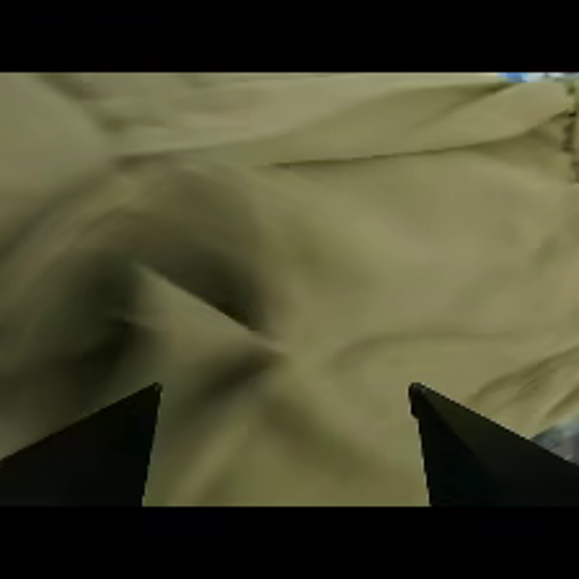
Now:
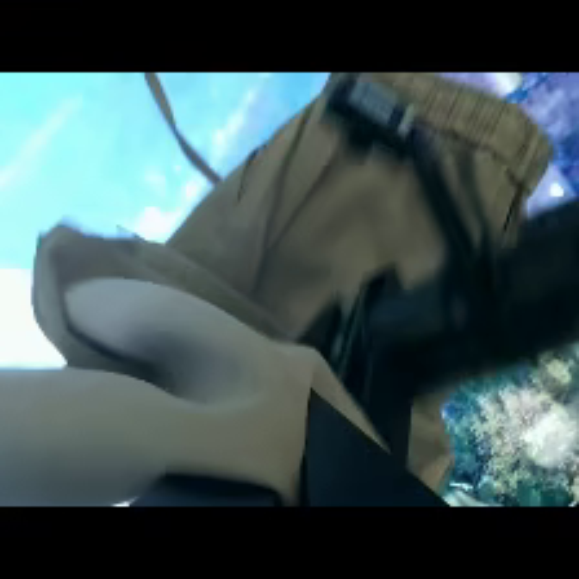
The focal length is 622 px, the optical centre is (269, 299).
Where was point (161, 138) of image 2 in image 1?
out of view
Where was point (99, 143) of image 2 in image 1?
out of view
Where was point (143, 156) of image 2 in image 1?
out of view
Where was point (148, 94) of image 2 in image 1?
out of view
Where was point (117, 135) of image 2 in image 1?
out of view
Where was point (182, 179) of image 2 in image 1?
out of view
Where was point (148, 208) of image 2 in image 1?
out of view
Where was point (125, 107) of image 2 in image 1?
out of view
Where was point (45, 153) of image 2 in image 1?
out of view
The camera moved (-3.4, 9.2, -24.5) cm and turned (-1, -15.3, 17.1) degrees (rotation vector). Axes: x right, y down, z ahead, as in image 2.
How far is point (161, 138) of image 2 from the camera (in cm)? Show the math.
In image 1: out of view, so can't triangulate
Estimated depth: about 48.2 cm
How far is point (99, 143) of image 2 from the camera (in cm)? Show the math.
In image 1: out of view, so can't triangulate
Estimated depth: about 47.0 cm
